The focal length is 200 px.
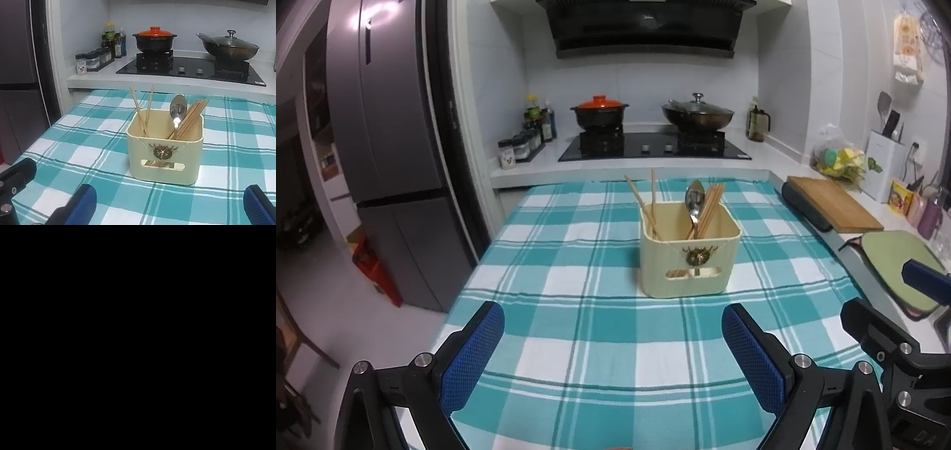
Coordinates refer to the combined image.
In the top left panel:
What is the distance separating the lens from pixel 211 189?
16.16 inches

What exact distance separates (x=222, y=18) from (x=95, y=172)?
1.20m

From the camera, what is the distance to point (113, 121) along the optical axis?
0.71 m

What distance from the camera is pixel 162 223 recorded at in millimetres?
348

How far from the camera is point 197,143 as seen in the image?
378mm

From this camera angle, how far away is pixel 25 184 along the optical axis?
0.418 feet

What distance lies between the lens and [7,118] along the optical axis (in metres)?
1.28

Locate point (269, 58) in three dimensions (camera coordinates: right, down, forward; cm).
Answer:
(88.0, -39.0, 115.1)

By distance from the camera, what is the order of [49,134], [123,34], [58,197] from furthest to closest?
[123,34] → [49,134] → [58,197]

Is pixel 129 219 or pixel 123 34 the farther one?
pixel 123 34

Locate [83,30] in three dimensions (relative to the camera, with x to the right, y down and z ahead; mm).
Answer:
(-328, -479, 1101)

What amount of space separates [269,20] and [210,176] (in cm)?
118.6

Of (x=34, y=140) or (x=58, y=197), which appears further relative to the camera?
(x=34, y=140)

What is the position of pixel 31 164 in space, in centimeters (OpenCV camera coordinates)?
(-8.5, 3.8, 14.0)

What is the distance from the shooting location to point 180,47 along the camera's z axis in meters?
1.34

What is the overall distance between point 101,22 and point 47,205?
3.942 feet

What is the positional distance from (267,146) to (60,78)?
952mm

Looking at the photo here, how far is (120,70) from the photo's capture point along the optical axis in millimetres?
1046

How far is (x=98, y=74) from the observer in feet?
3.42

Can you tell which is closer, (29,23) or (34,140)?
(29,23)

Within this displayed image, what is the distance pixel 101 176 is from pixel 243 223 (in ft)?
1.12

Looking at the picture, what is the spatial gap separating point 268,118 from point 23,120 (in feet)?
4.54

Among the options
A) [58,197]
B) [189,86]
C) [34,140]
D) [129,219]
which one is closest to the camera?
[129,219]
